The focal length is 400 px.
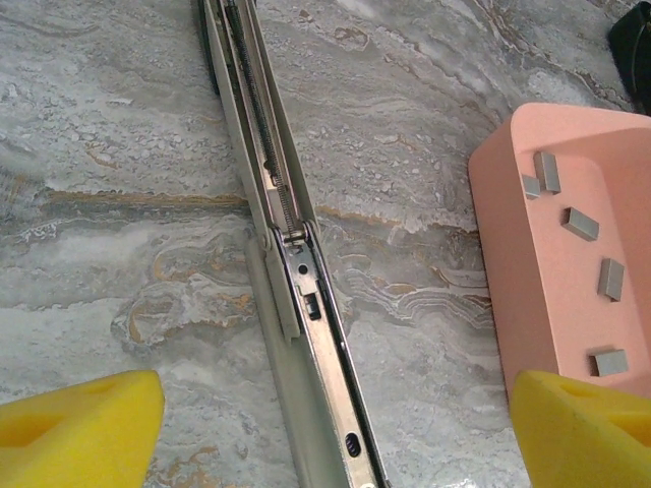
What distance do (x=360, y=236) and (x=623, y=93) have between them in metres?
0.265

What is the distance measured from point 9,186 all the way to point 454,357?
0.217 meters

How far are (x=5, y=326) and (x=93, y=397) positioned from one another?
10.7cm

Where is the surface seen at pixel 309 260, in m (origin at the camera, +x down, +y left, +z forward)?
(0.007, 0.009, 0.167)

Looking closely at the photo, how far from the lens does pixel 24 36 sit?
17.4cm

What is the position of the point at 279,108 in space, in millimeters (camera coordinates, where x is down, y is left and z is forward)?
(-61, 23, 180)

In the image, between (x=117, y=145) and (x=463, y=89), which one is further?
(x=463, y=89)

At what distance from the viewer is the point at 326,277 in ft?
0.541

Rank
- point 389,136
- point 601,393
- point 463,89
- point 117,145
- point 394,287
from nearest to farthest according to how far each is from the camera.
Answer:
point 601,393
point 117,145
point 394,287
point 389,136
point 463,89

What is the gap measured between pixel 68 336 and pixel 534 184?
26.1cm

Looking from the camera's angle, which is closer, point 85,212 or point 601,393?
point 601,393

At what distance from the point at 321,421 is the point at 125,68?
0.182 m

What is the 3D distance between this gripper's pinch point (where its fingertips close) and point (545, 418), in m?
0.044

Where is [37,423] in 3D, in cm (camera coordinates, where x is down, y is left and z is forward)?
(3.2, 5.3, 7.1)

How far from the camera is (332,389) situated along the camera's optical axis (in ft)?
0.517

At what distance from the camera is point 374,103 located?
9.01 inches

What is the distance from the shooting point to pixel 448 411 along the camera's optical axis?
201 millimetres

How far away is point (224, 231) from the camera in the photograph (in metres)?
0.184

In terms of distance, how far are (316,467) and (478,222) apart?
0.154 meters

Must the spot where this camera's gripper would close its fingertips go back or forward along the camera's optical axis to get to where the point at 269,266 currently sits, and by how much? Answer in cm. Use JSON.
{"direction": "forward", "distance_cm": 8.0}

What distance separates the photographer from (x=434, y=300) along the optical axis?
0.213 metres

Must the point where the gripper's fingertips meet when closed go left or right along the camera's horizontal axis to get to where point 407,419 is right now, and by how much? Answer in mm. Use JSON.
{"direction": "right", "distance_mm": 36}

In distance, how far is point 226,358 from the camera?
0.565 ft

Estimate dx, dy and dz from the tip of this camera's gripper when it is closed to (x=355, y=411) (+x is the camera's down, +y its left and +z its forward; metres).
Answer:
(0.031, -0.009, 0.065)

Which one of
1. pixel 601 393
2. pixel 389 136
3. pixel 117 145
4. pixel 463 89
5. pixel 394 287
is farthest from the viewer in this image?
pixel 463 89

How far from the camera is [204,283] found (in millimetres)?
176

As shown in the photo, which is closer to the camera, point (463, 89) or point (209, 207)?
point (209, 207)
